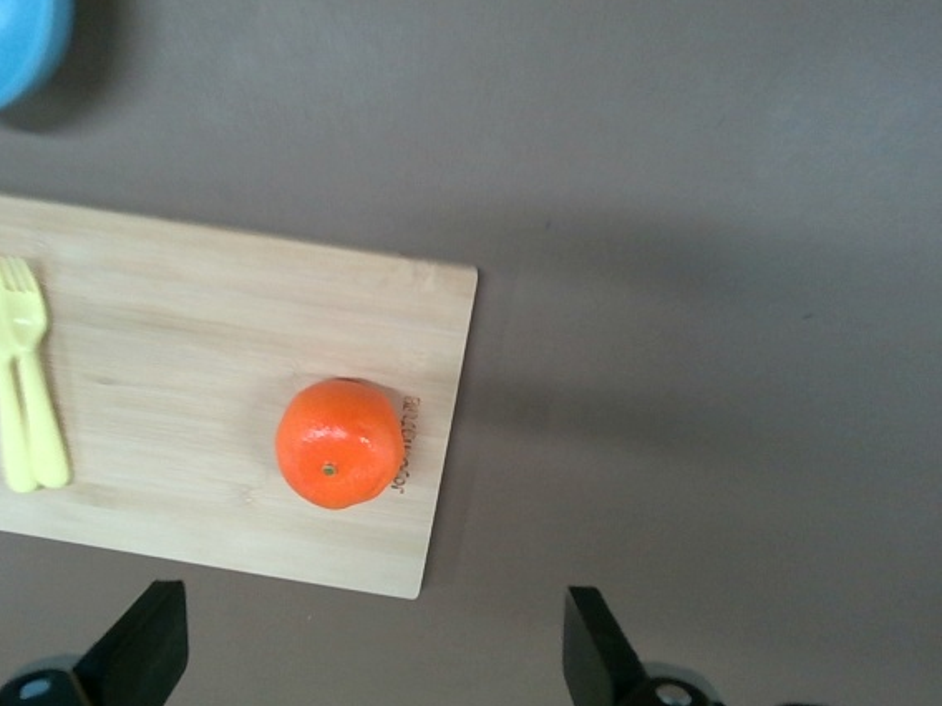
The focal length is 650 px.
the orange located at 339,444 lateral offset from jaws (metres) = 0.033 left
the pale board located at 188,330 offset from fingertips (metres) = 0.131 left / 0.071 up / 0.240 forward
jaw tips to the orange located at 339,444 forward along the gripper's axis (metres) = 0.195
